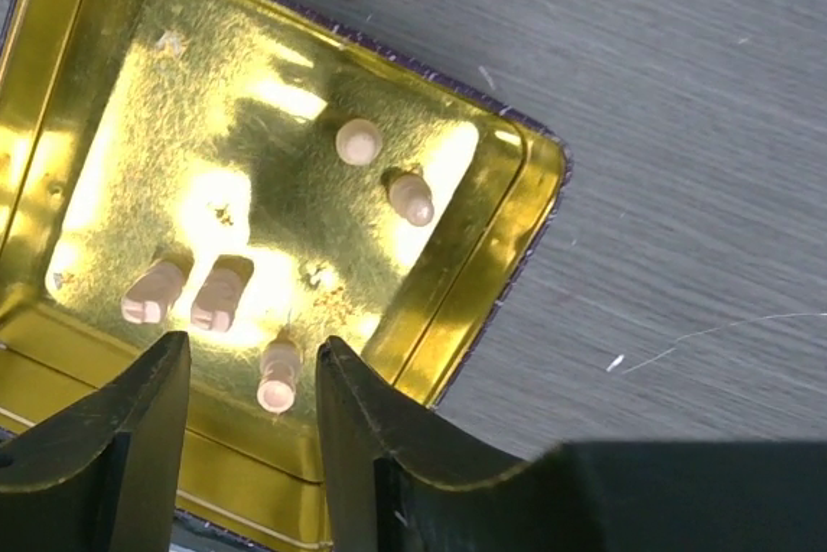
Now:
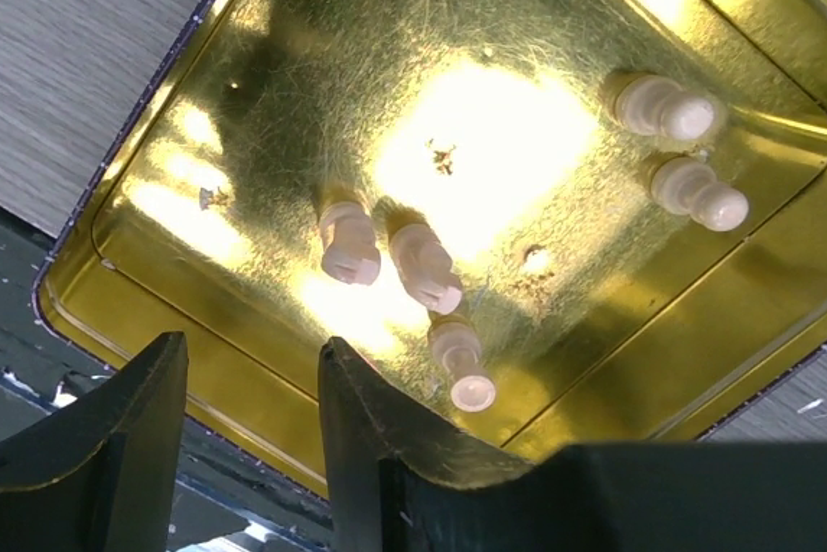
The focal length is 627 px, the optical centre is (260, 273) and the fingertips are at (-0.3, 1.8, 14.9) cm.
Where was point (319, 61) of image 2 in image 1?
[110, 162]
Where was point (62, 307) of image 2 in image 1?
out of view
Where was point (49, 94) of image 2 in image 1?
out of view
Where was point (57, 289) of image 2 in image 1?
out of view
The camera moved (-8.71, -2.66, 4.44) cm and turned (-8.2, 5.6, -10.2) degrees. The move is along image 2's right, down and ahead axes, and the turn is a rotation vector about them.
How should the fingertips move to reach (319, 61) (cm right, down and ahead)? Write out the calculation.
Match in image 1: (110, 162)
Lens distortion: small
Corrected for the turn = (110, 162) rotated by (8.2, -5.6, 10.2) degrees = (68, 30)
Parallax in x = 68 - 319 = -251 px
Pixels from centre = 68 - 260 = -192 px
Depth = (focal length * move right - pixels from centre * move ahead) / parallax = (627 * (-8.71) - (-192) * 4.44) / (-251) = (-5461.17 - (-852.48)) / (-251) = -4608.69 / (-251) = 18.4 cm
Right of the camera = (x - centre x) * depth / focal length = (319 - 260) * 18.4 / 627 = 1.7 cm
Down from the camera = (y - centre y) * depth / focal length = (61 - 273) * 18.4 / 627 = -6.2 cm
From the fingertips = (right, down, depth) - fingertips = (1.7, -6.2, 18.4) - (-0.3, 1.8, 14.9) = (2.0, -8.0, 3.5) cm
Would the fingertips close on that exact spot? no
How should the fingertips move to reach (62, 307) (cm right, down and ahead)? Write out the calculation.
Match in image 1: out of view, so can't triangulate
Depth ~ 17.4 cm
Right of the camera = (x - centre x) * depth / focal length = (62 - 260) * 17.4 / 627 = -5.5 cm
Down from the camera = (y - centre y) * depth / focal length = (307 - 273) * 17.4 / 627 = 0.9 cm
From the fingertips = (right, down, depth) - fingertips = (-5.5, 0.9, 17.4) - (-0.3, 1.8, 14.9) = (-5.2, -0.9, 2.5) cm
Would the fingertips close on that exact spot? no
